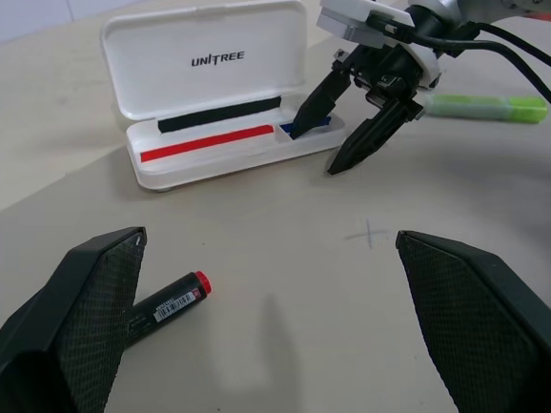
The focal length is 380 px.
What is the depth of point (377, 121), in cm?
29.1
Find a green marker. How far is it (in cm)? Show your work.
Pixel: (487, 108)
Opposite edges: (485, 96), (485, 120)
Size in pixels = 120 - 96 = 24 px
Real size: about 2.4 cm
Depth = focal length * real size / size in pixels = 380 * 2.4 / 24 = 38.0 cm
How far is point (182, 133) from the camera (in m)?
0.335
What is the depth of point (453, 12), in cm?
27.3
